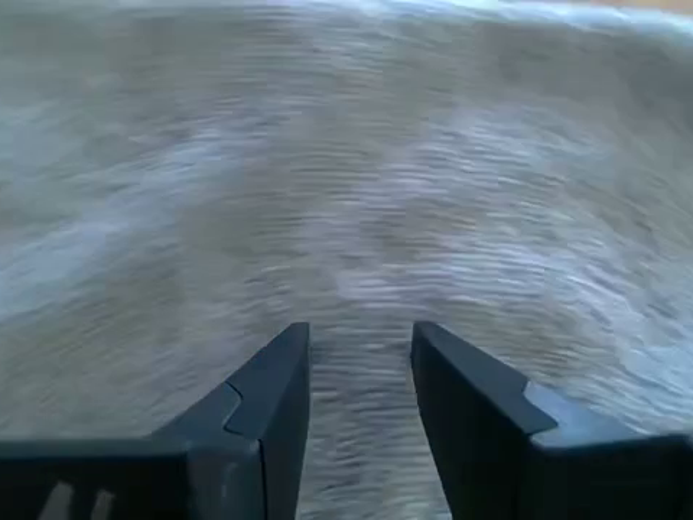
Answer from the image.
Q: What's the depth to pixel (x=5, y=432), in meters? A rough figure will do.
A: 0.10m.
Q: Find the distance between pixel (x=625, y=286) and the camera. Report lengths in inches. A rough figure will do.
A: 5in.
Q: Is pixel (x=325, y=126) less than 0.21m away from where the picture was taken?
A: Yep.
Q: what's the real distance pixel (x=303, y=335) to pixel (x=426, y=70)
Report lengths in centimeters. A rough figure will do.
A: 8cm.
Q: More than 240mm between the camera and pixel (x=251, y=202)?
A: Nope.
